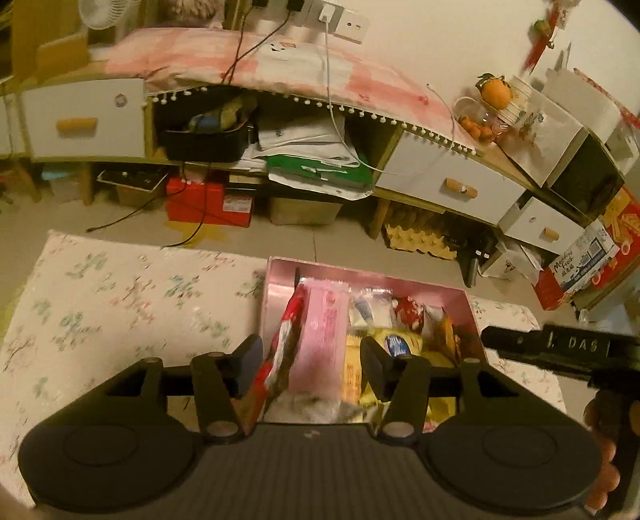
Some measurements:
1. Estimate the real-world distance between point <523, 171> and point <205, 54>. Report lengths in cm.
95.8
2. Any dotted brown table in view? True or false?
False
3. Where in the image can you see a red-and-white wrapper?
<292, 311>
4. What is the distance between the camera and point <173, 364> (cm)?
23.7
